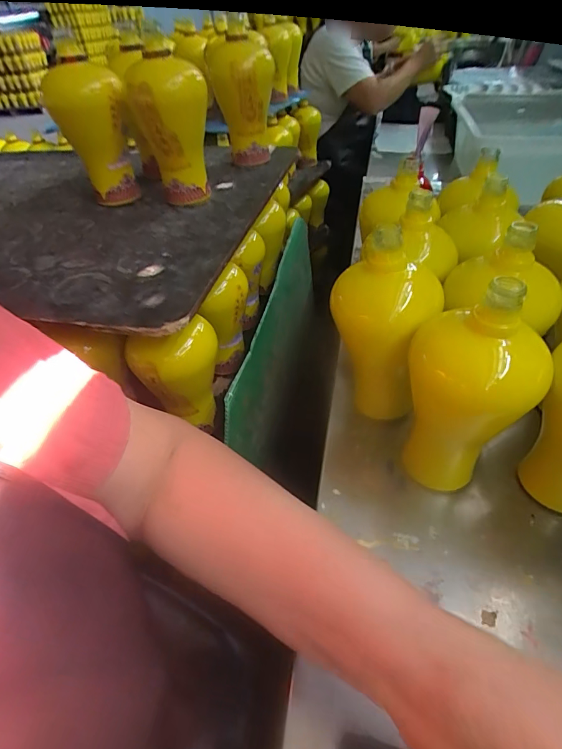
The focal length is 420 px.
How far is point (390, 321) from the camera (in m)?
0.38
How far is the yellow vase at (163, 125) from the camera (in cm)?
54.4
